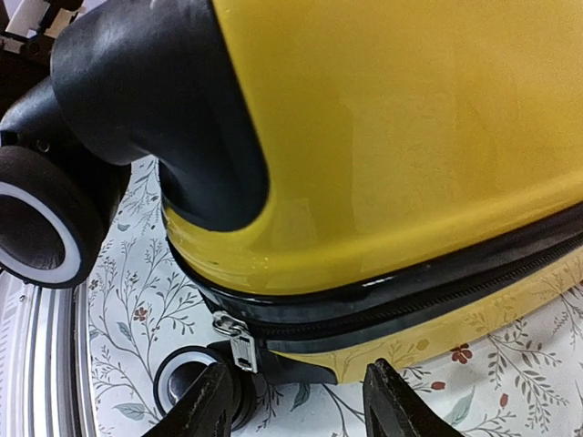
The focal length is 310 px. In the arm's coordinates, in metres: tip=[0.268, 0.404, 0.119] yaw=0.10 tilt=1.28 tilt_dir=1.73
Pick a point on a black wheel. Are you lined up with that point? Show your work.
Black wheel: at (51, 227)
Where the gripper would land, going straight down: (331, 426)
Gap right in the image ≈ -0.062 m
Gap up in the image ≈ 0.019 m
Image right, in the arm's axes = (cos(yaw), sin(yaw)) = (cos(0.10), sin(0.10)) = (0.995, 0.100)
Image up, in the arm's axes = (-sin(yaw), cos(yaw)) = (-0.100, 0.995)
Move = gap right · image right + gap up · image up = -0.062 · (0.995, 0.100) + 0.019 · (-0.100, 0.995) = (-0.064, 0.013) m
Goal = tip + move = (0.268, 0.404) + (-0.064, 0.013) = (0.204, 0.417) m
Length of the move = √((-0.064)² + 0.013²) = 0.065 m
Lined up (within 0.02 m)? 0.065 ≥ 0.02, so no
